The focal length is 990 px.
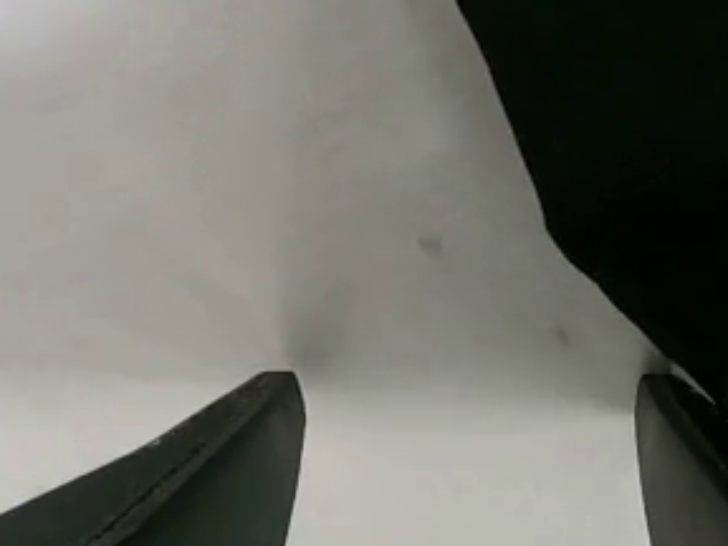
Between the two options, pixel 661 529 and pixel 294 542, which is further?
pixel 294 542

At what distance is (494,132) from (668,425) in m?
0.043

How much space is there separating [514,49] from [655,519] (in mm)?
66

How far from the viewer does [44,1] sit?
0.408ft

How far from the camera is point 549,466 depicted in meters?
0.161

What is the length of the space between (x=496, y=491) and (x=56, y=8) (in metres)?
0.101

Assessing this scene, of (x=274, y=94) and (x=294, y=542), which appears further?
(x=294, y=542)

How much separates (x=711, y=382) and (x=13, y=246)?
0.103 metres

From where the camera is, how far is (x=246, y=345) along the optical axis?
15.6 cm

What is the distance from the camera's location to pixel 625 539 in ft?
0.560

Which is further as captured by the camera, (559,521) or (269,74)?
(559,521)

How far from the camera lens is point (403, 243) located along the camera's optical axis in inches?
5.42

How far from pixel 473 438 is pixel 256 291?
0.142ft

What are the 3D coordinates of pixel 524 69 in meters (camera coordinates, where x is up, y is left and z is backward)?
(0.024, -0.019, -0.117)

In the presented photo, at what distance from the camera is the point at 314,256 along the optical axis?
0.466ft

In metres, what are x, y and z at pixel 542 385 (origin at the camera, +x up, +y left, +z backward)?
(-0.017, -0.028, -0.150)

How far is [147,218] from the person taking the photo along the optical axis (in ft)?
0.471

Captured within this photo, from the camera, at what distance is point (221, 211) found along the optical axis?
0.140 meters

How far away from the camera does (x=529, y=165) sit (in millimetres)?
125

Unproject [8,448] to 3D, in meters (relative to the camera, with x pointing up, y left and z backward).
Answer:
(-0.031, 0.062, -0.182)

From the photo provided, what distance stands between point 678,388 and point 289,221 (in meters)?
0.058
